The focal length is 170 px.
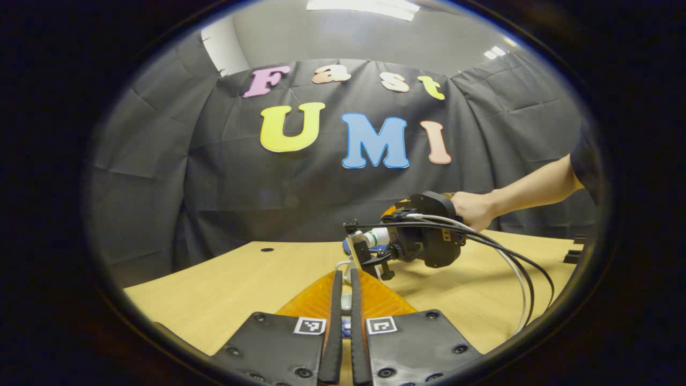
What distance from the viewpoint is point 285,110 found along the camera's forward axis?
0.787m

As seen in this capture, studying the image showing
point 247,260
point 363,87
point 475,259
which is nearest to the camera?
point 475,259

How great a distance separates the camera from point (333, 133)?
81.5cm

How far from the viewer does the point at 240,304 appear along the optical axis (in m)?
0.224

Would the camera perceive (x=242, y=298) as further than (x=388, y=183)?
No

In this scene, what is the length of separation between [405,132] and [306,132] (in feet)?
1.739

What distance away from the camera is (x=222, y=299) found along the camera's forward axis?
0.219m

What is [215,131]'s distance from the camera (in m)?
0.701

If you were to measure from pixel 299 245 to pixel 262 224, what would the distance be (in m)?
0.227

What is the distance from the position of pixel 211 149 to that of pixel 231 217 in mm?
441

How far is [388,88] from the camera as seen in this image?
2.834ft

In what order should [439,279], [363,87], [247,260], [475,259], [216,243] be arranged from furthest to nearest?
[363,87] → [216,243] → [247,260] → [475,259] → [439,279]

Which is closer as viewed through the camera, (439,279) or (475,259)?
(439,279)

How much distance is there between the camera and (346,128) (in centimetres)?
82.1

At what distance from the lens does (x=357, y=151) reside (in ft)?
2.705

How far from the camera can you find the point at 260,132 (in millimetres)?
752

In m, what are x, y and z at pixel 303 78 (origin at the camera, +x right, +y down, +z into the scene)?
(-0.278, -0.857, 0.825)

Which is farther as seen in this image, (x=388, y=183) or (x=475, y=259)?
(x=388, y=183)

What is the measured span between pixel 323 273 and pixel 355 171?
0.552m

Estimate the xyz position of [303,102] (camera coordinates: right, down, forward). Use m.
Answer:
(-0.242, -0.601, 0.815)

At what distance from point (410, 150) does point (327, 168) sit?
0.455 metres

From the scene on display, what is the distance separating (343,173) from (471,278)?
2.323ft

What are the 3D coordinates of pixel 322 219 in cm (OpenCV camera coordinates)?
(-11.6, 12.1, 81.4)
